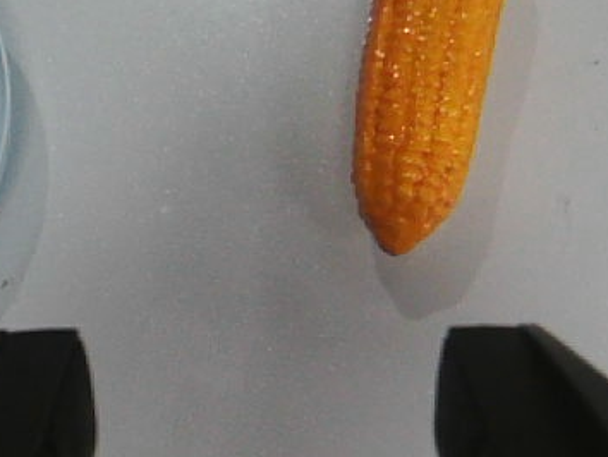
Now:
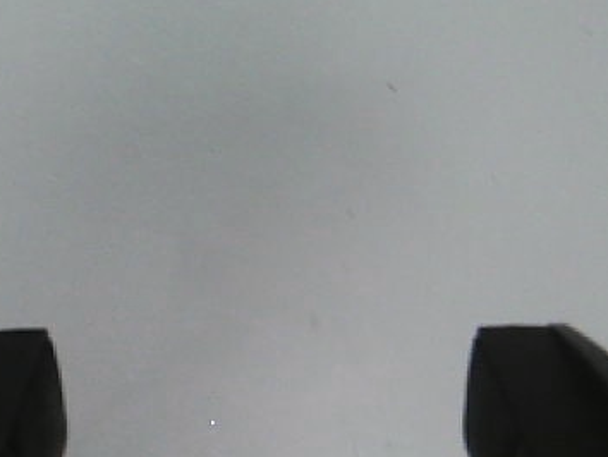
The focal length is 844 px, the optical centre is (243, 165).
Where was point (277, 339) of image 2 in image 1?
[507, 209]
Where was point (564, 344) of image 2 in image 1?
on the gripper
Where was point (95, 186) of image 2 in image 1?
[260, 47]
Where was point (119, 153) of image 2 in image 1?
[286, 8]
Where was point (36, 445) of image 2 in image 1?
on the gripper
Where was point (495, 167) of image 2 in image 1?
out of view
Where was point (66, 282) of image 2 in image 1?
[231, 158]
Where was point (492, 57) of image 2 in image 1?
out of view
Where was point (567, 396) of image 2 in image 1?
on the gripper
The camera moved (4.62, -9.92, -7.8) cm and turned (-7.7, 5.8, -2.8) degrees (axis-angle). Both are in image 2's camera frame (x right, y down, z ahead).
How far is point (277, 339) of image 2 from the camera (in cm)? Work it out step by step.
Same point in image 1: (507, 209)
Lens distortion: small
With the camera's turn undone = (507, 209) rotated by (7.7, -5.8, 2.8) degrees = (416, 106)
Parallax in y = 106 - 339 = -233 px
Pixels from centre = 106 - 165 = -59 px
Depth = (focal length * move down - pixels from centre * move ahead) / parallax = (844 * (-9.92) - (-59) * (-7.8)) / (-233) = (-8372.48 - 460.2) / (-233) = -8832.68 / (-233) = 37.9 cm
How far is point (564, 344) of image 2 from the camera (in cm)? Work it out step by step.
Same point in image 1: it moves with the camera, so can't triangulate
Depth by eye: about 10.2 cm
